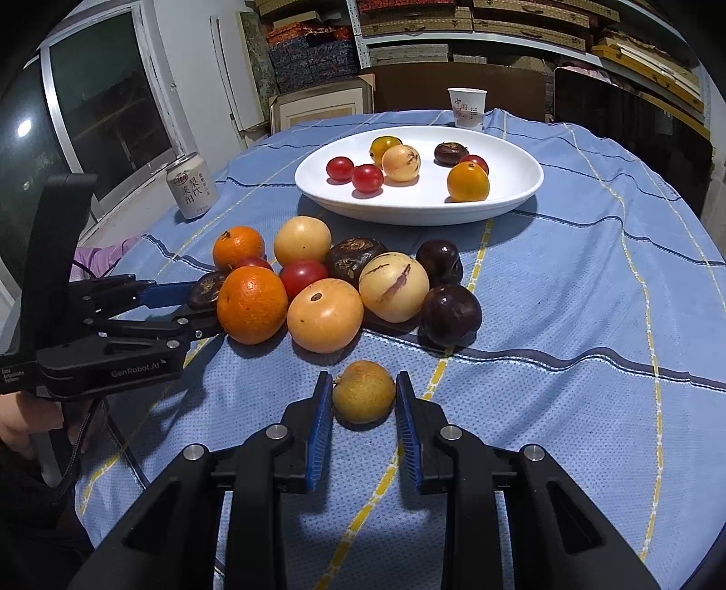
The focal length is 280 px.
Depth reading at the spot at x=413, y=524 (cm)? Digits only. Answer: 8.9
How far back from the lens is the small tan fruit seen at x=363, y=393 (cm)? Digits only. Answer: 11.3
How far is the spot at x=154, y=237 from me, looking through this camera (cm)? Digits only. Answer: 32.6
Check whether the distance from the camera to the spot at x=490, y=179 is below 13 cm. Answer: no
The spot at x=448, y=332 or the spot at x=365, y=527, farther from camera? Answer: spot at x=448, y=332
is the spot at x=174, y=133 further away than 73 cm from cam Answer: yes
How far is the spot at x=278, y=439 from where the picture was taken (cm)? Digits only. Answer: 7.4
